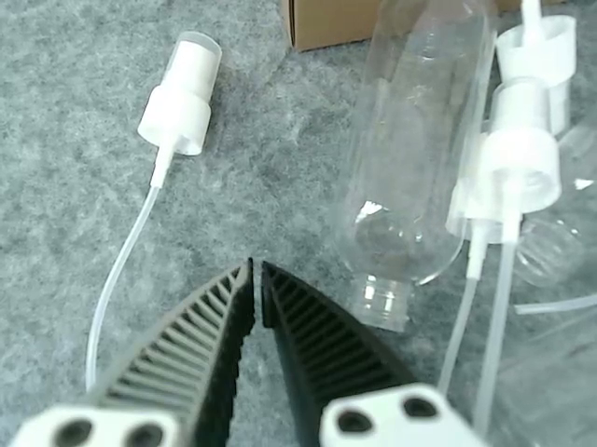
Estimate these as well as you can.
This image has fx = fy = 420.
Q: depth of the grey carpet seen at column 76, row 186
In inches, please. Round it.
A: 6 inches
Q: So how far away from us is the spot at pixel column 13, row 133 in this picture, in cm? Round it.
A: 17 centimetres
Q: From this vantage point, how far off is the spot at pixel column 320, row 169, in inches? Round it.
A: 6 inches
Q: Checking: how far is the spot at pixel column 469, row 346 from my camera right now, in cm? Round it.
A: 14 centimetres
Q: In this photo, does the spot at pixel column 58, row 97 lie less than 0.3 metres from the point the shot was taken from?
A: Yes
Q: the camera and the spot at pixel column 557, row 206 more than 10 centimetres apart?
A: Yes
